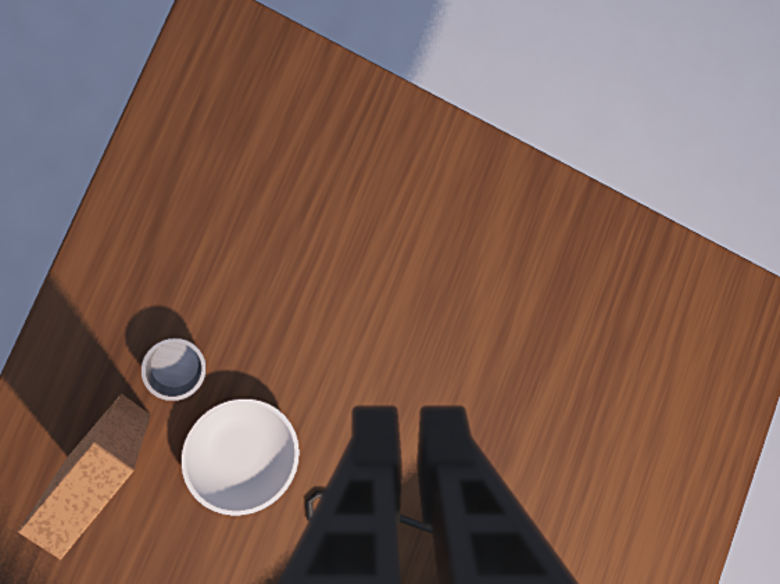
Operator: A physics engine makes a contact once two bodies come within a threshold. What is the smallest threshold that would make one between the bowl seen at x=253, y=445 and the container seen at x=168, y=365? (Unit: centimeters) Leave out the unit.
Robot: 1.8
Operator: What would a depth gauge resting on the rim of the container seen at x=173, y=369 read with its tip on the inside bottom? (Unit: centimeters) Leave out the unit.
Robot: 2.3
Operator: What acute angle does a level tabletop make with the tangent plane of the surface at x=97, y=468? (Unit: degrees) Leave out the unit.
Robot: 0
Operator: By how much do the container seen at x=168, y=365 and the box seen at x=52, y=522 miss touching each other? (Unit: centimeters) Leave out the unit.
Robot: 1.8
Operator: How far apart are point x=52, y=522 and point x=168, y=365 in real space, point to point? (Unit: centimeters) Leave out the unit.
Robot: 14.7
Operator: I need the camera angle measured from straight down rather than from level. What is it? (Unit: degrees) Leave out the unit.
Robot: 18
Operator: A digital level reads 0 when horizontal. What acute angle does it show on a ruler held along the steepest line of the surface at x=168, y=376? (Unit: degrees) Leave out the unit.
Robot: 1
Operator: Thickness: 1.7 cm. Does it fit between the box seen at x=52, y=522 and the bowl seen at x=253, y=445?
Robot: Yes
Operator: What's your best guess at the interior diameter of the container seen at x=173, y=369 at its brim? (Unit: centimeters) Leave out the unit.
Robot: 3.8
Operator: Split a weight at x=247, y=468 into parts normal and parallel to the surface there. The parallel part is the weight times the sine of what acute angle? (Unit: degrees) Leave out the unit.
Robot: 1
